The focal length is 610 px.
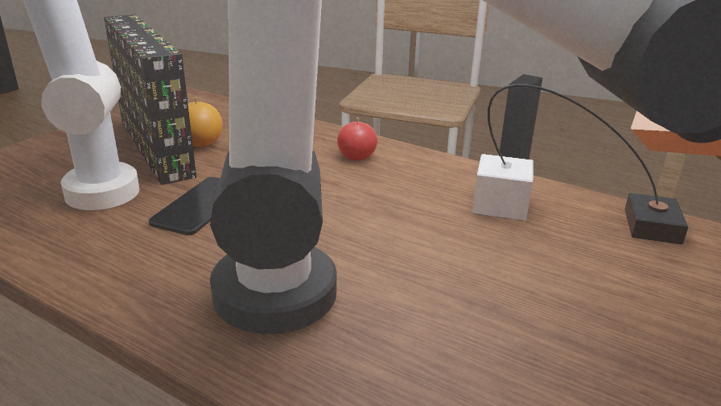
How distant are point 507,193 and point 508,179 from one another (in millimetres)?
23

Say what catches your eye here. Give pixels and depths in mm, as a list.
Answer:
- phone (188, 209): 865 mm
- box (152, 97): 883 mm

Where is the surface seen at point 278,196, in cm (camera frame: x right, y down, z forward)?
(-7.9, -0.7, 58.1)

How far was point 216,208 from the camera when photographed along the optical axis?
0.582 metres

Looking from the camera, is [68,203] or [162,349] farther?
[68,203]

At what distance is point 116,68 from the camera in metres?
1.087

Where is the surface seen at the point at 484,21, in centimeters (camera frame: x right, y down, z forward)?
(44.5, -65.4, 219.3)

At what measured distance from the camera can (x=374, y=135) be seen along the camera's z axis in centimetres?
102.5

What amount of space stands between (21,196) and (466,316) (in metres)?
0.677

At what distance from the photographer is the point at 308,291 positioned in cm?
66.0

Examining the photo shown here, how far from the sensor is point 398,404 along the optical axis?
1.861 feet

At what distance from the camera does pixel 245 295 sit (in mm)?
651

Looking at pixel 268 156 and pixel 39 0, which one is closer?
pixel 268 156

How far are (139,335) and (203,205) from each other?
0.273 meters

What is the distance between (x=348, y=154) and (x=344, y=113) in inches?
43.70

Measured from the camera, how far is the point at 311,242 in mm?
609

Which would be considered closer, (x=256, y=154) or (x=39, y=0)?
(x=256, y=154)

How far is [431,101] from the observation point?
2.139 m
